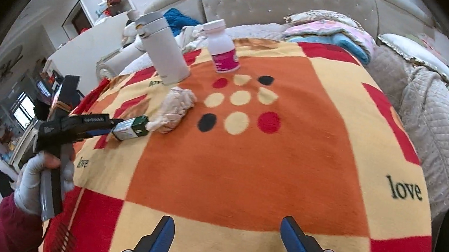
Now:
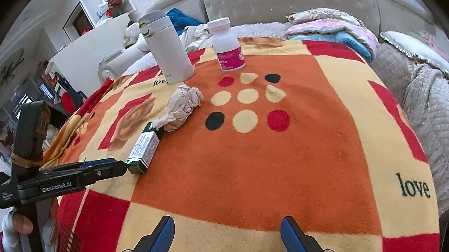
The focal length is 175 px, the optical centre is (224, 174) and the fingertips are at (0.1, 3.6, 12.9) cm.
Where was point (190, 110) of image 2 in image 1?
[183, 112]
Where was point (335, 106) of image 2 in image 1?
[327, 108]
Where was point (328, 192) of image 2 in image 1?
[316, 193]
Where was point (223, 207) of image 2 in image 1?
[216, 207]
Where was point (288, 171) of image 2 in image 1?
[277, 172]
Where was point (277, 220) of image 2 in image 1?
[268, 220]
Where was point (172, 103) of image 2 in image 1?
[165, 105]
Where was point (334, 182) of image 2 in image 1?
[323, 183]
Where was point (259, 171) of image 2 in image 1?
[249, 171]
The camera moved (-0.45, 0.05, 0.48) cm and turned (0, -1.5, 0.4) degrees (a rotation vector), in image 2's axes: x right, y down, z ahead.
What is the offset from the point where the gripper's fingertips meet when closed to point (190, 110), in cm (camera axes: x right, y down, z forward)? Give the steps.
Same point in image 1: (183, 112)
Lens distortion: small
Without the rotation = (183, 112) rotated by (0, 1.5, -0.4) degrees = (187, 113)
Shift in x = 187 − 190 = -3 px, too small to triangulate
Depth by eye ≈ 22.2 cm
Right of the camera ≈ -4.7 cm
Down from the camera ≈ -8.7 cm
From the fingertips = (right, down, depth) − fingertips = (-4.7, -8.7, 22.2) − (0.1, 3.6, 12.9) = (-4.8, -12.3, 9.3) cm
Between the fingers? no
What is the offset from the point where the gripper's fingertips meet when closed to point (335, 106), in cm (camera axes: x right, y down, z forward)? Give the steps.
Same point in image 1: (327, 108)
Lens distortion: too large to triangulate
Depth by eye ≈ 16.6 cm
Right of the camera ≈ 13.3 cm
Down from the camera ≈ -8.2 cm
From the fingertips = (right, down, depth) − fingertips = (13.3, -8.2, 16.6) − (0.1, 3.6, 12.9) = (13.2, -11.8, 3.7) cm
Between the fingers? no
